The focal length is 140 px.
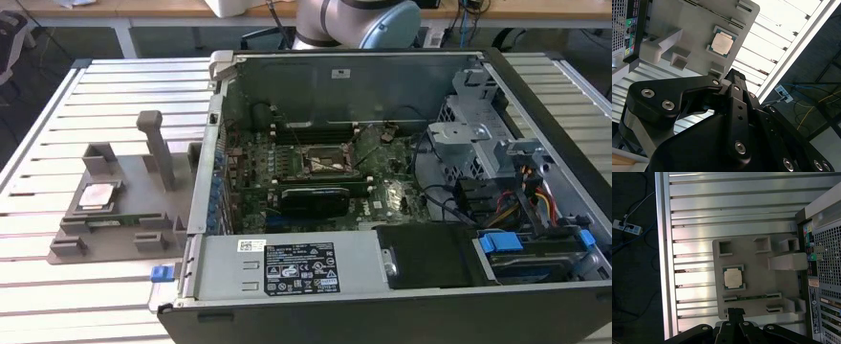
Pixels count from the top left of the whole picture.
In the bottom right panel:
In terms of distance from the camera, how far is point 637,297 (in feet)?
3.780

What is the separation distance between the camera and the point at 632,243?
3.799 ft

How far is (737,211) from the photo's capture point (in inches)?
15.08

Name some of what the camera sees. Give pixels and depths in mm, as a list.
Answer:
- cpu (732,278): 353 mm
- power strip (624,226): 1144 mm
- case wall (823,279): 306 mm

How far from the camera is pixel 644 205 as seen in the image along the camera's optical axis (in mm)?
1186

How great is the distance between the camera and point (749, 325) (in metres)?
0.109

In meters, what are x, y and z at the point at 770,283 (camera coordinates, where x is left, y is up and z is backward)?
(-0.118, -0.060, -0.370)

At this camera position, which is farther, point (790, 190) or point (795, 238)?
point (790, 190)

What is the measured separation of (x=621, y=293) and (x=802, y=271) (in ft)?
4.392

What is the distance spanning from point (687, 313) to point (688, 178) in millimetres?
361

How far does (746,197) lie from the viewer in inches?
15.12

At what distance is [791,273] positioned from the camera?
1.222ft

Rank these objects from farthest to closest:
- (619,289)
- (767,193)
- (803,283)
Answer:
(619,289), (767,193), (803,283)

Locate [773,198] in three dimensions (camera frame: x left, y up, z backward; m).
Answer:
(-0.130, 0.169, -0.386)

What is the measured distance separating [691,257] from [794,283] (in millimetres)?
280

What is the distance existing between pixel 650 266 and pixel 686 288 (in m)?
0.945

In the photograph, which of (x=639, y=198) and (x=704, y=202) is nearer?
(x=704, y=202)

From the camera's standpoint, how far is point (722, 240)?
1.126 feet
